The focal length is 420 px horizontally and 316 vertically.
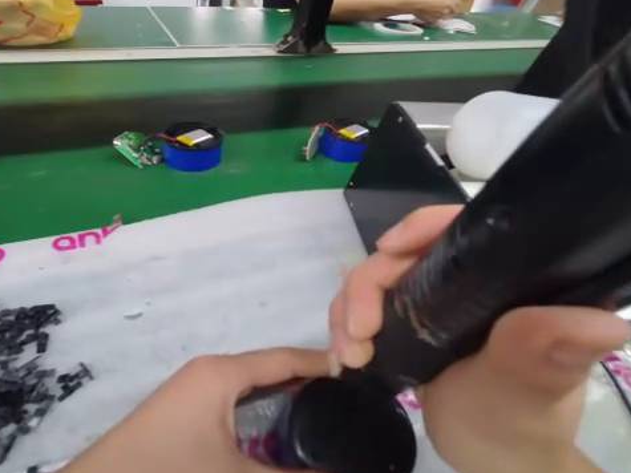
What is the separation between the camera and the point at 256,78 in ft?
2.12

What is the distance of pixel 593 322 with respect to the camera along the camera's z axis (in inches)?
3.75

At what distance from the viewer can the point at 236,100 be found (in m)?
0.64

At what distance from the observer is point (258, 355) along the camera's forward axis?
219 mm

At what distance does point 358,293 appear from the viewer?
0.16m

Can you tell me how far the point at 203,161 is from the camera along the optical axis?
15.77 inches

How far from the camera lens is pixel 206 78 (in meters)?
0.61
